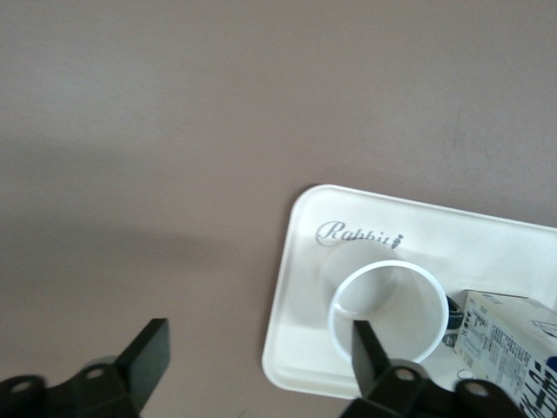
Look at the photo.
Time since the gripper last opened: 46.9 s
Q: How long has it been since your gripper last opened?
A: It has been 46.9 seconds since my gripper last opened.
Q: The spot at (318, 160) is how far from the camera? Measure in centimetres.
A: 32.3 cm
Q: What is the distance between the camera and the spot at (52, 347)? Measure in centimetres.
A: 35.0 cm
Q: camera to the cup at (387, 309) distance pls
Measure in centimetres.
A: 34.1 cm
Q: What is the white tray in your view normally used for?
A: It is normally used for holding or carrying items together.
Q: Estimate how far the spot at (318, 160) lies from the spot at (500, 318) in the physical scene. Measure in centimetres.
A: 21.6 cm
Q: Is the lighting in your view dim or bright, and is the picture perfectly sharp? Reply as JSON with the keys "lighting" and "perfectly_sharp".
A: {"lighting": "dim", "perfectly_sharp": false}
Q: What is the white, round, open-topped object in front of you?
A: It is a white cup.
